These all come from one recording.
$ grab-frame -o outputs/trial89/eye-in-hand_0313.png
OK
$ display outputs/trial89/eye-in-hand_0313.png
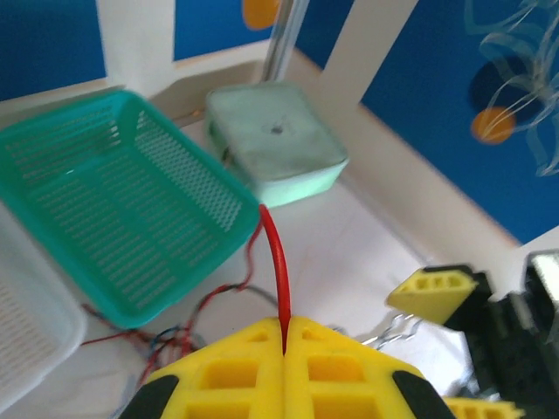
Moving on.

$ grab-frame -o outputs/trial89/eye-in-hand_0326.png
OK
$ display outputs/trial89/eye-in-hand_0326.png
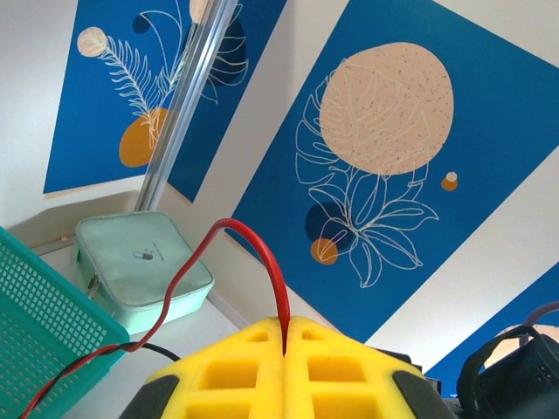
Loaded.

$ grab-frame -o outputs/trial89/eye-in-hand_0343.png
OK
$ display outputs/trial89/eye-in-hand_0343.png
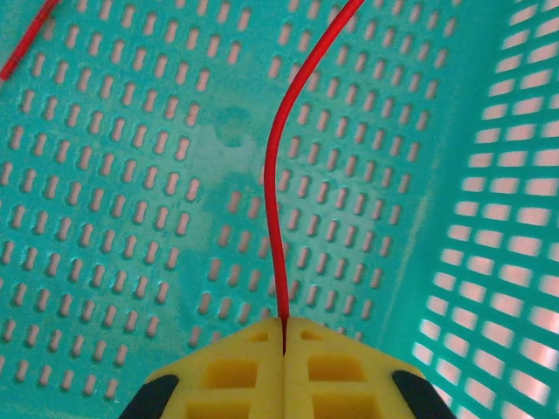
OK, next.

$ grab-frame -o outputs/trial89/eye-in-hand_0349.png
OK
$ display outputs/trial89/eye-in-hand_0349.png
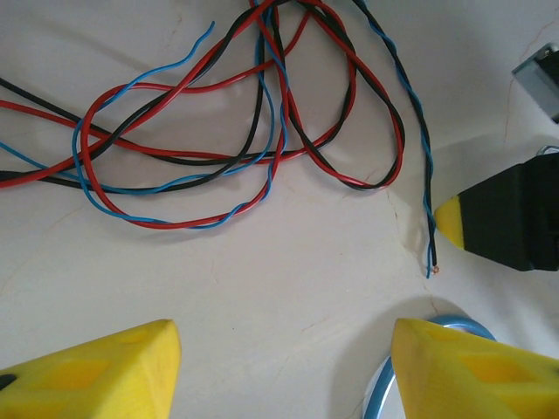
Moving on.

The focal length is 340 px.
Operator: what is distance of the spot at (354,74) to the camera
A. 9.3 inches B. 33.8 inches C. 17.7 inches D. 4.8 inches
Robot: A
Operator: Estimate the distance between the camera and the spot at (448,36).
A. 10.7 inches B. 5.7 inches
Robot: A
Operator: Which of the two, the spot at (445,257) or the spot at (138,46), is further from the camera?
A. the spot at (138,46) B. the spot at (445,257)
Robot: B
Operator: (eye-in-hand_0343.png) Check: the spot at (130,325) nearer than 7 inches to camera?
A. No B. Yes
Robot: B
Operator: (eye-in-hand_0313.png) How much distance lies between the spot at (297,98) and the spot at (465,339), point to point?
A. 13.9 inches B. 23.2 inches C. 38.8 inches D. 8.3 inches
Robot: B
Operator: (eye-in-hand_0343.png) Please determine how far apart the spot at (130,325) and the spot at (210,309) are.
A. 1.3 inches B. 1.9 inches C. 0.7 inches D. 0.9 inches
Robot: A
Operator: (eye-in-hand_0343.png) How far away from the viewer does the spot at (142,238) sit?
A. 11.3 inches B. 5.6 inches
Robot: B
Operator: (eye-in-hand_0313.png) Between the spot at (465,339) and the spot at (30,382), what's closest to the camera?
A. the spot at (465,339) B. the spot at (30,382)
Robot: A
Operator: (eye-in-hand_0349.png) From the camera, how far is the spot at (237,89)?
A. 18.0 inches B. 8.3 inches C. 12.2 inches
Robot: B
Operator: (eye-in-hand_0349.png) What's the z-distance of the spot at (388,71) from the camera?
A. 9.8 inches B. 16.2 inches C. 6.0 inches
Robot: A
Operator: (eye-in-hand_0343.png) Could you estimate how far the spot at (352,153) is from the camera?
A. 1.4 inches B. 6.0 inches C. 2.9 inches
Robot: B
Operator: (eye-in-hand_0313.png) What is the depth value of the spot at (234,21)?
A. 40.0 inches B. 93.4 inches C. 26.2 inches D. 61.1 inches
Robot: C
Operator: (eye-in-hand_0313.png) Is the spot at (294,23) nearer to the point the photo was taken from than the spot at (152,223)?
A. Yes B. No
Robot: B
